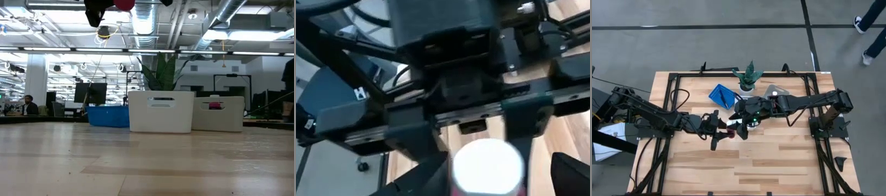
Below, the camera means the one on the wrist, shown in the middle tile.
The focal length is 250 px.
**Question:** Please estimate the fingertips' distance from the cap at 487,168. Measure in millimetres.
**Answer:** 15 mm

